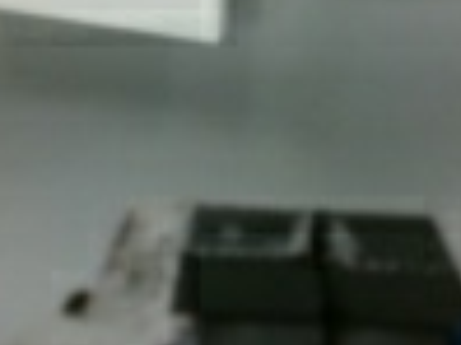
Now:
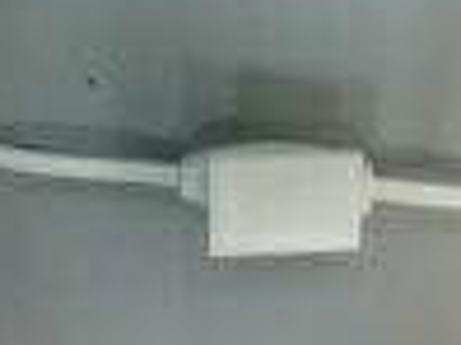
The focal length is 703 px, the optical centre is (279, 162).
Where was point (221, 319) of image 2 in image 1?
[21, 158]
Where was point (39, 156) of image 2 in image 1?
out of view
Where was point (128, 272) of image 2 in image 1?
out of view
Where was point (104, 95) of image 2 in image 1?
out of view
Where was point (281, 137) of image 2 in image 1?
out of view
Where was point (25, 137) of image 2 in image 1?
out of view
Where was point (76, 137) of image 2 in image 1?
out of view
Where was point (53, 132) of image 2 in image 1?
out of view
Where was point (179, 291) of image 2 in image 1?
out of view
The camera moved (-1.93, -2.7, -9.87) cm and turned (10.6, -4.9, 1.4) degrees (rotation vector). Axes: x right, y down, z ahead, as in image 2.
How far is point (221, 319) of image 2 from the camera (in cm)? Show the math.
Match in image 1: (21, 158)
Lens distortion: small
Without the rotation = (21, 158) rotated by (-10.6, 4.9, -1.4) degrees = (85, 293)
Parallax in x = 85 - 221 = -136 px
Pixels from centre = 85 - 279 = -194 px
Depth = (focal length * move right - pixels from centre * move ahead) / parallax = (703 * (-1.93) - (-194) * (-9.87)) / (-136) = (-1356.79 - 1914.78) / (-136) = -3271.57 / (-136) = 24.1 cm
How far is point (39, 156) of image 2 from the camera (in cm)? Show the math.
Match in image 1: out of view, so can't triangulate
Depth: about 21.7 cm
